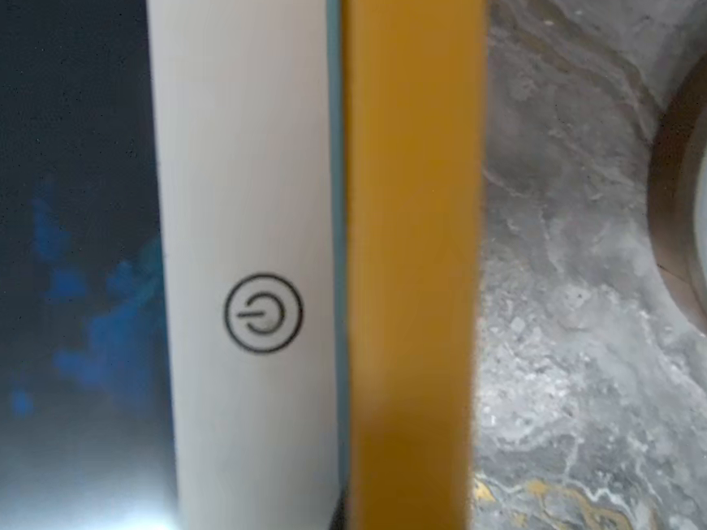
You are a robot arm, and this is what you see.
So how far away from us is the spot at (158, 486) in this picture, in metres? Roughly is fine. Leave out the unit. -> 0.10
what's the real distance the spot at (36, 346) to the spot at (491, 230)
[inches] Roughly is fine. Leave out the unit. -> 4
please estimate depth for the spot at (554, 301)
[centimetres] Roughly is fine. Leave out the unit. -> 14
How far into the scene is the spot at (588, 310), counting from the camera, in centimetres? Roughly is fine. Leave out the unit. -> 14
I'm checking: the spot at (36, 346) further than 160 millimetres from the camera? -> no
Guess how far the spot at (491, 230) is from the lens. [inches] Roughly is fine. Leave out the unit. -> 6
